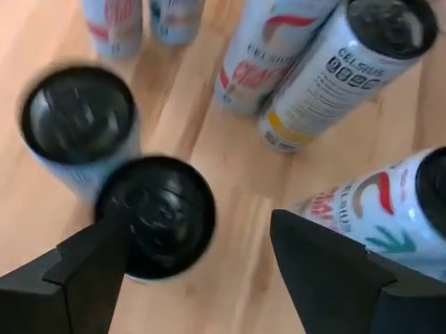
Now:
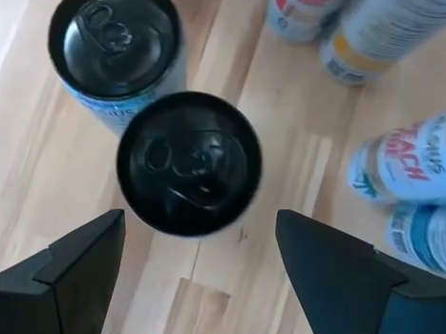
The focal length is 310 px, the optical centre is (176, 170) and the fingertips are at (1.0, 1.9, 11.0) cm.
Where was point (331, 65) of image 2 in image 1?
[268, 135]
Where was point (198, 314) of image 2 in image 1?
out of view
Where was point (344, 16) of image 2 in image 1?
[275, 98]
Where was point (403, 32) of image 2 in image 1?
[318, 116]
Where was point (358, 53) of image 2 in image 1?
[287, 129]
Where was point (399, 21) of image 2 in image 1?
[314, 108]
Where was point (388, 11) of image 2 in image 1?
[305, 100]
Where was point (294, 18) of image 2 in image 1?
[235, 96]
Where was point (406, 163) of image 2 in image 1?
[327, 223]
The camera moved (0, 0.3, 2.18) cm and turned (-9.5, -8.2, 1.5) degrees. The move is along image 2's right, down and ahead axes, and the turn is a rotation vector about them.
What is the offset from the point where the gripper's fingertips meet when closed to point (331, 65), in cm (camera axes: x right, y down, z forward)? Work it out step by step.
Same point in image 1: (268, 135)
Lens distortion: small, but the parallax is too slight for a reliable depth
Estimated depth ≈ 26.4 cm
Right of the camera ≈ 13.3 cm
Down from the camera ≈ -9.1 cm
From the fingertips = (right, down, depth) - fingertips = (13.3, -9.1, 26.4) - (1.0, 1.9, 11.0) = (12.3, -11.0, 15.4) cm
Would closing now pinch that exact spot? no
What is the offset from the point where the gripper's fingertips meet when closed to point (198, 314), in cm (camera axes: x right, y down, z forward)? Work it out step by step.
Same point in image 1: out of view, so can't triangulate
Estimated depth ≈ 25.5 cm
Right of the camera = (x - centre x) · depth / focal length = (198 - 176) · 25.5 / 310 = 1.8 cm
Down from the camera = (y - centre y) · depth / focal length = (314 - 170) · 25.5 / 310 = 11.8 cm
From the fingertips = (right, down, depth) - fingertips = (1.8, 11.8, 25.5) - (1.0, 1.9, 11.0) = (0.8, 9.9, 14.5) cm
Would closing now pinch that exact spot? no
